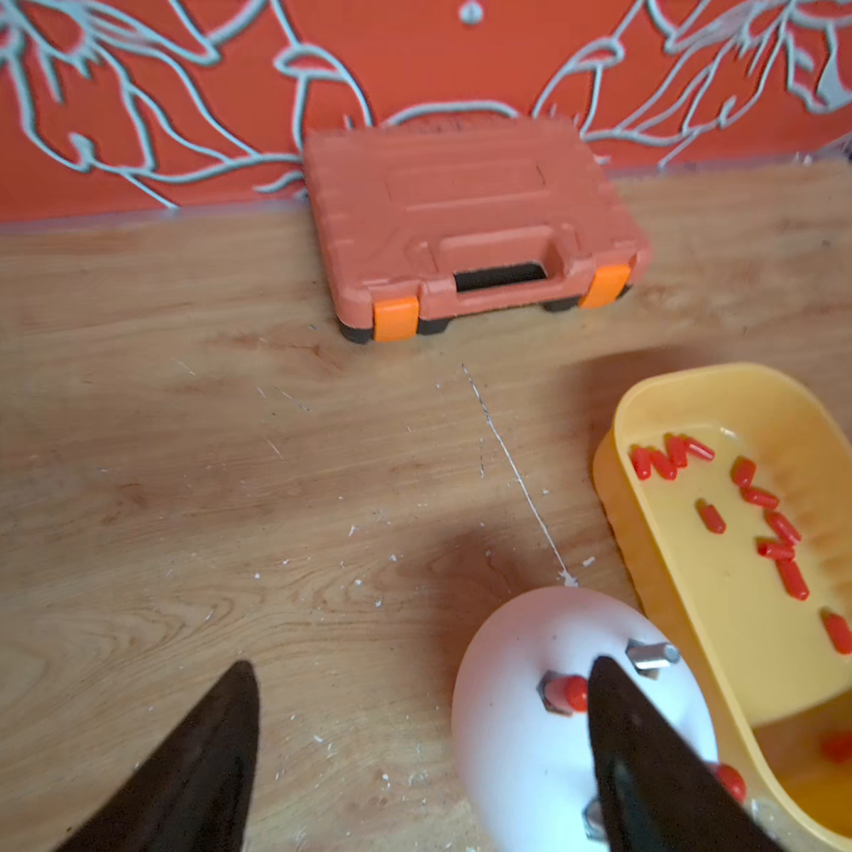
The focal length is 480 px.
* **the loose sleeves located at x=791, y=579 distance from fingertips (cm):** 35.4
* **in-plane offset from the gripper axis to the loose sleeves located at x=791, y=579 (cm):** right by 25.8, down by 15.8
